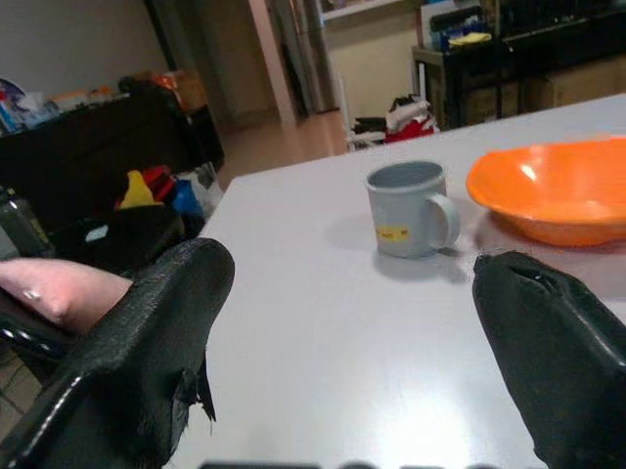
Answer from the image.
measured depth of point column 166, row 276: 7.4 centimetres
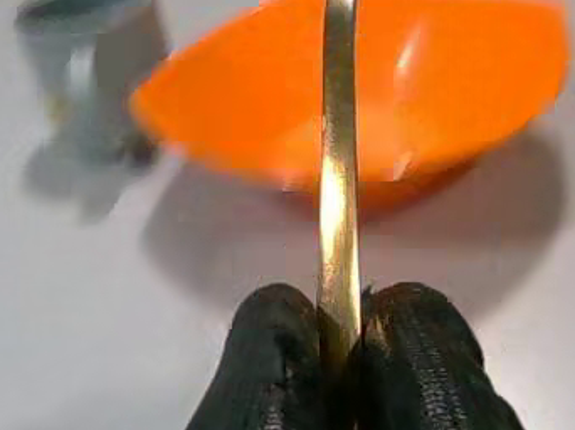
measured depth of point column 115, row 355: 26.3 centimetres
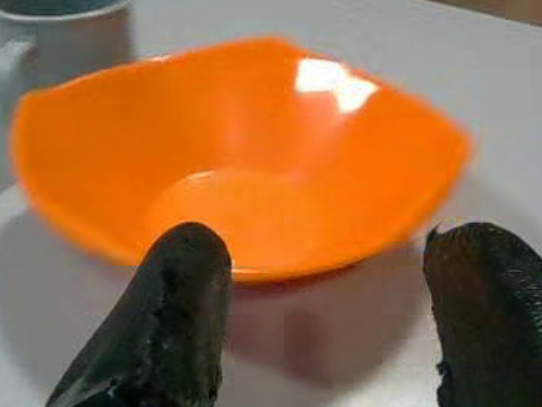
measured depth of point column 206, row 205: 30.7 centimetres
